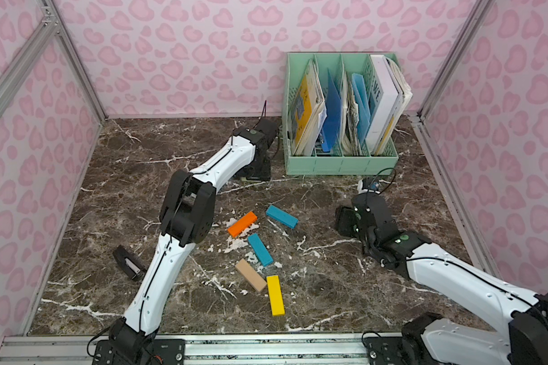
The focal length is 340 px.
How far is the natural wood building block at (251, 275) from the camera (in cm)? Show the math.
Endpoints: (238, 262), (264, 288)
Actual size ≈ 9.3 cm
Apparent size = √((264 − 238)² + (288 − 262)²) = 37 px
Distance = focal length × actual size ÷ apparent size = 340 × 9.3 ÷ 37 = 85.5 cm
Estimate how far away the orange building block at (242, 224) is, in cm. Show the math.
Endpoints: (229, 234), (255, 214)
Actual size ≈ 9.2 cm
Apparent size = √((255 − 229)² + (234 − 214)²) = 33 px
Distance = focal length × actual size ÷ apparent size = 340 × 9.2 ÷ 33 = 94.8 cm
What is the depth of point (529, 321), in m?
0.420
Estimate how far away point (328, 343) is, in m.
0.779
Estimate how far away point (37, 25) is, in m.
0.910
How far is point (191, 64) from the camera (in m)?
1.107
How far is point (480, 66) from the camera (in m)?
0.988
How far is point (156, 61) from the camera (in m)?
1.105
